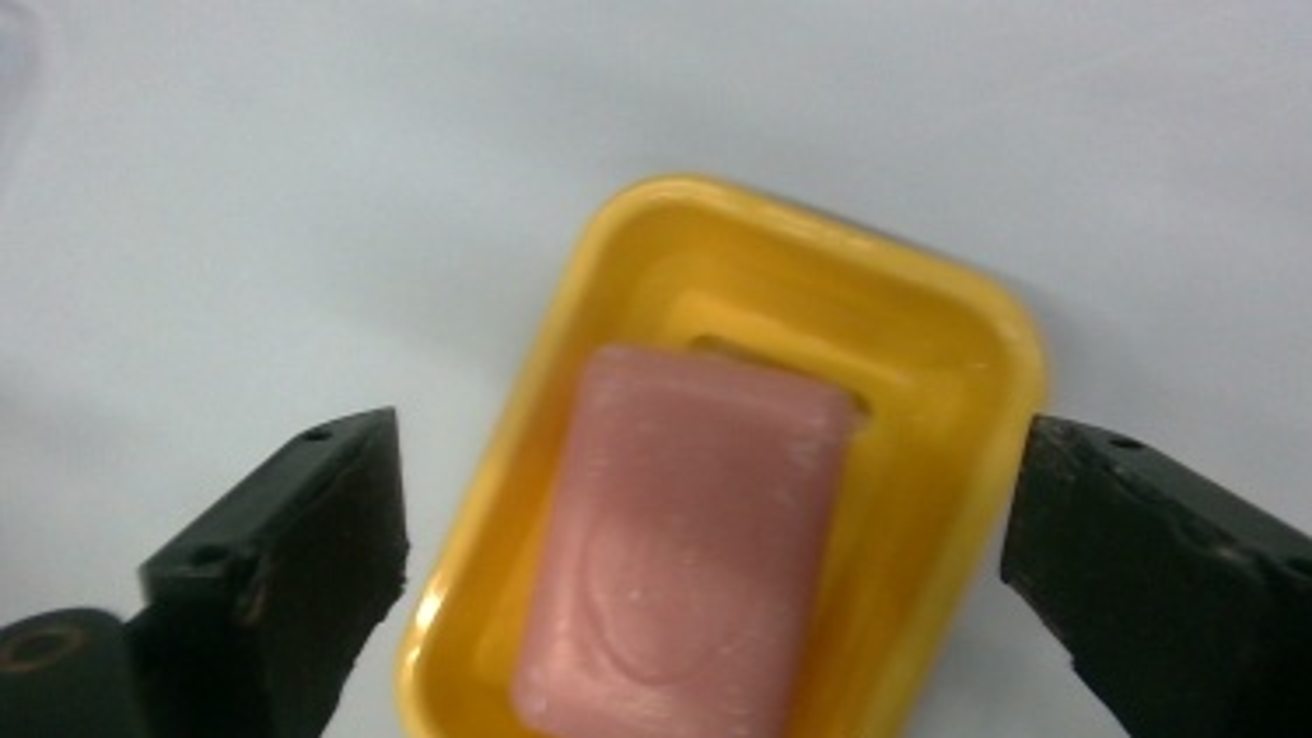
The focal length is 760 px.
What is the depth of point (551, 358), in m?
0.152
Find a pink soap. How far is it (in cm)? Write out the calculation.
Position in the image: (683, 557)
Edge pixels: (545, 530), (813, 595)
Apparent span = √((813 − 545)² + (595 − 530)²) = 276 px
True span ≈ 5.1 cm
Distance from the camera = focal length × true span ÷ apparent span = 760 × 5.1 ÷ 276 = 14.0 cm
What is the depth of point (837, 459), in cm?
13.6
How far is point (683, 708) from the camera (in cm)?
13.6
